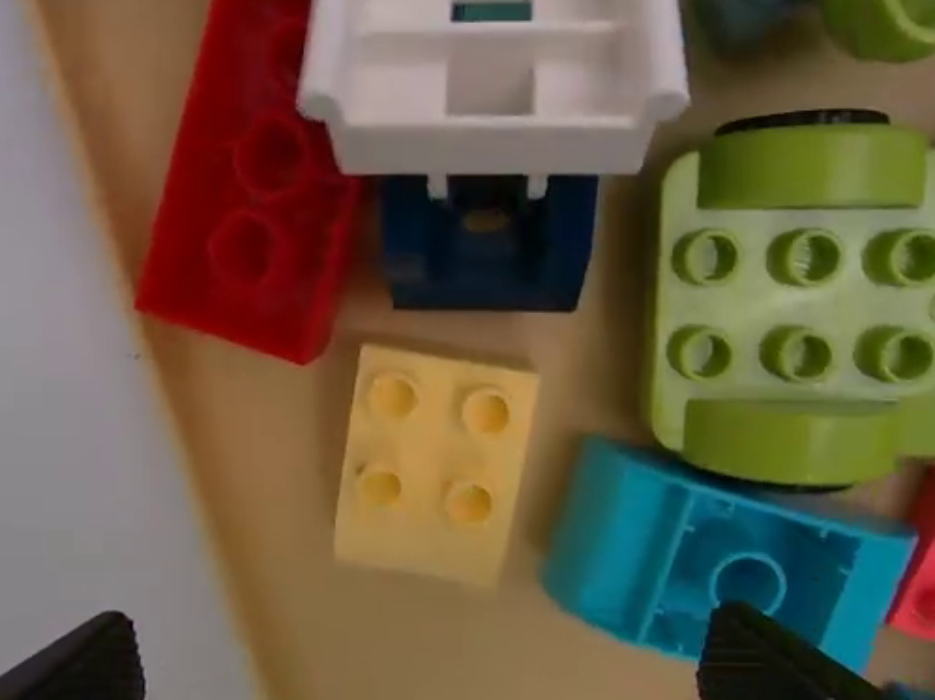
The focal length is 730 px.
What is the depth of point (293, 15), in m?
0.122
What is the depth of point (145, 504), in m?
0.160
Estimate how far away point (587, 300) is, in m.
0.139
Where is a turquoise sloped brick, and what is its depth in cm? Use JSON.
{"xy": [722, 553], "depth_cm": 12.2}
